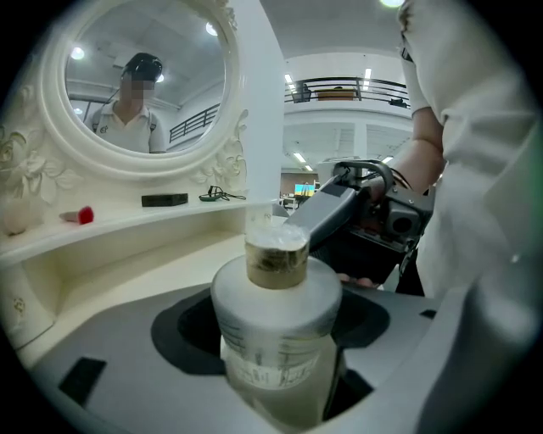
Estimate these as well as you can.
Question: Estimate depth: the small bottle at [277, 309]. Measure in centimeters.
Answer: That's 6.2 centimeters.

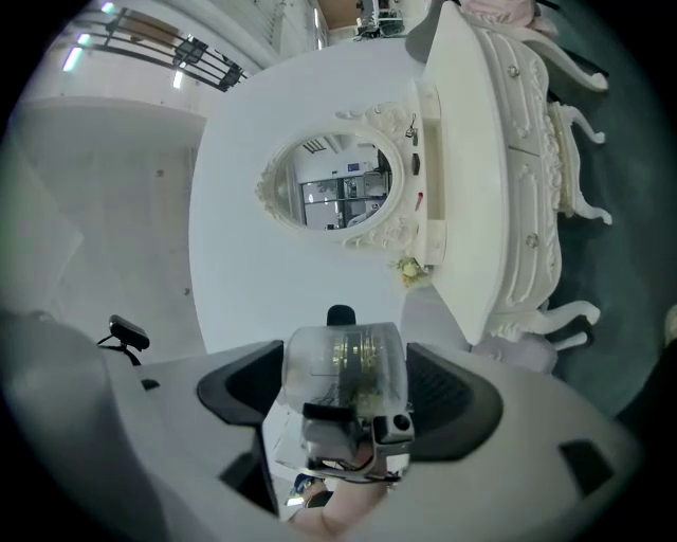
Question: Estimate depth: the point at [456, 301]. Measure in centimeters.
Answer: That's 44.5 centimeters.

